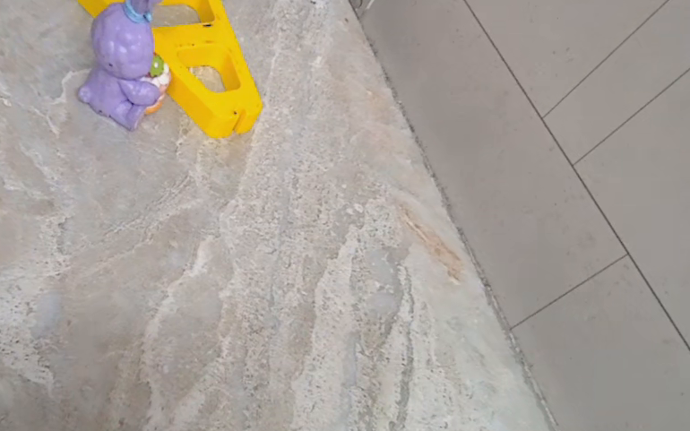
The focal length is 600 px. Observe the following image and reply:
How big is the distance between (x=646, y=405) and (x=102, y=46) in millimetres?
325

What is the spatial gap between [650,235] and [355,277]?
158 mm

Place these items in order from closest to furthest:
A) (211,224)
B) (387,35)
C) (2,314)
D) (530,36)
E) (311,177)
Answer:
(2,314) → (211,224) → (311,177) → (530,36) → (387,35)

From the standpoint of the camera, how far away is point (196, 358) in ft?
0.843

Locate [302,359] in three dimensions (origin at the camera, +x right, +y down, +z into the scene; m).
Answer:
(-0.023, 0.064, 0.290)

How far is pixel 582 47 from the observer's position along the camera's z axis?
0.422 meters

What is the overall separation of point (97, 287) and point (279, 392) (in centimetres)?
9.2

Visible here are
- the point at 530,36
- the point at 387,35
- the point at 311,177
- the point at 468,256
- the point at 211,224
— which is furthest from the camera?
the point at 387,35

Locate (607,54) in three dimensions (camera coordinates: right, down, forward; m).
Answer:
(0.148, -0.091, 0.409)

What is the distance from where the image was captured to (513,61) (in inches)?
18.02

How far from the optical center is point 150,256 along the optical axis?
0.890ft

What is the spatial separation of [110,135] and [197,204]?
0.188 ft

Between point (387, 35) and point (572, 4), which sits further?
point (387, 35)

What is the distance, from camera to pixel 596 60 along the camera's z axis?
41.4cm

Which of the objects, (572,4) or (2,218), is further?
(572,4)

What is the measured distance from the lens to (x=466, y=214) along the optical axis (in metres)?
0.476

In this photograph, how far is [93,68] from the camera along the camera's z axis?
29.5 centimetres

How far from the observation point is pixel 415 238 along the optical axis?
0.392 metres

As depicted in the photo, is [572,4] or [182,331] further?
[572,4]

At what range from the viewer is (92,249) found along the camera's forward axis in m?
0.256

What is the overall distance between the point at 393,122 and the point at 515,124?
80 mm

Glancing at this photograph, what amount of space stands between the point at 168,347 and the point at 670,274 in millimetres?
262

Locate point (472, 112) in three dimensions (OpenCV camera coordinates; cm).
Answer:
(8.6, -7.1, 48.1)
